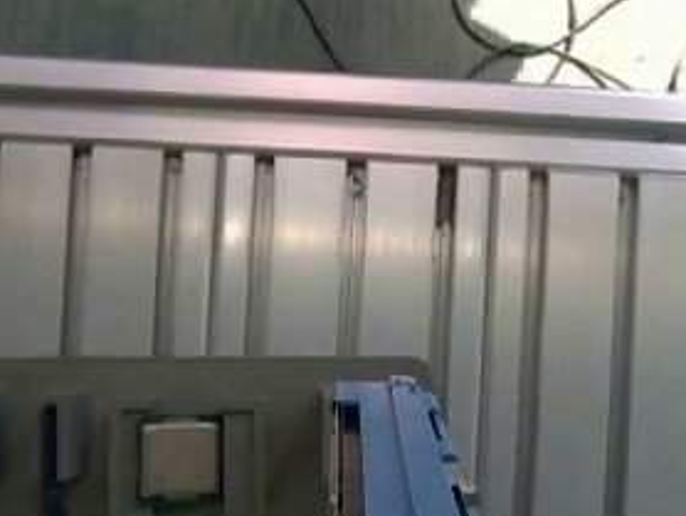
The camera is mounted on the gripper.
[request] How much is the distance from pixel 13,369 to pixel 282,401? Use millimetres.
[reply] 115 mm
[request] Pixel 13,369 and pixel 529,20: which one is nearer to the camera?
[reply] pixel 13,369
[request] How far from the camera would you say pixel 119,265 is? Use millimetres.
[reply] 428 mm
